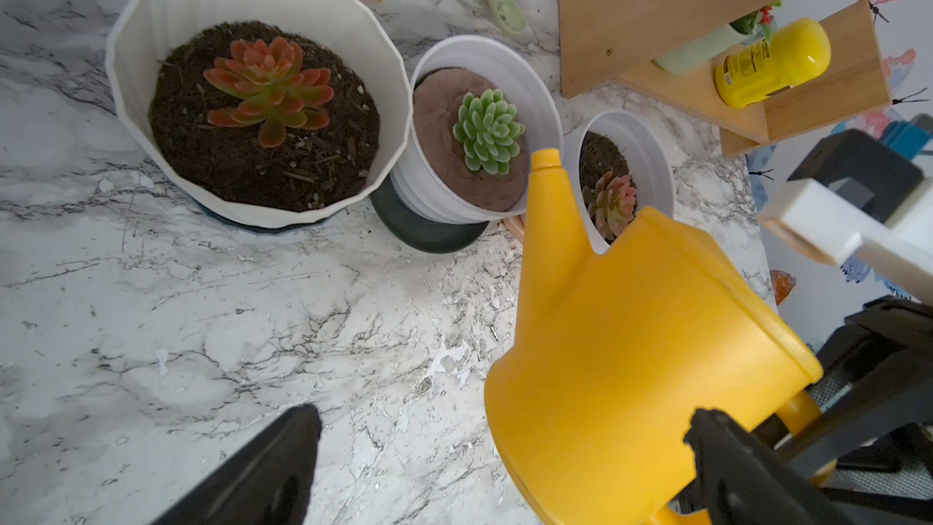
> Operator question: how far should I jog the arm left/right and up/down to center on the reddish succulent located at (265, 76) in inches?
I'd say 5.2 in to the left and 1.9 in up.
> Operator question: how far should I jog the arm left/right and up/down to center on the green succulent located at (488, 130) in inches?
I'd say 0.4 in to the left and 0.1 in up.
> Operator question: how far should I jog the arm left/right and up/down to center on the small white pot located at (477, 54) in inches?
I'd say 0.8 in to the left and 1.8 in up.
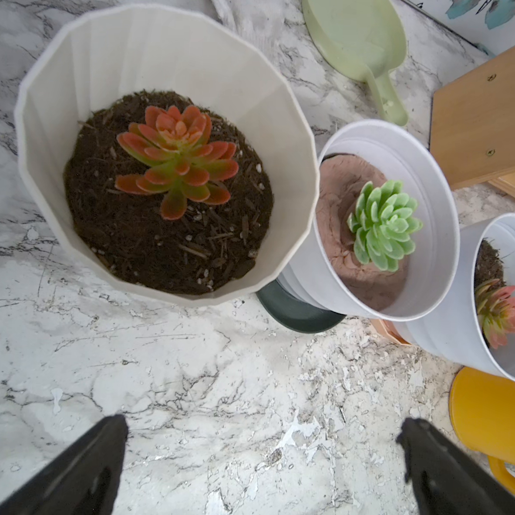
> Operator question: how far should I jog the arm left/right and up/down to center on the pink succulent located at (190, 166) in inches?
I'd say 1.6 in to the left and 2.4 in up.
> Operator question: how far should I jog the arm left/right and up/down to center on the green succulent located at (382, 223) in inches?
I'd say 3.2 in to the right and 0.8 in up.
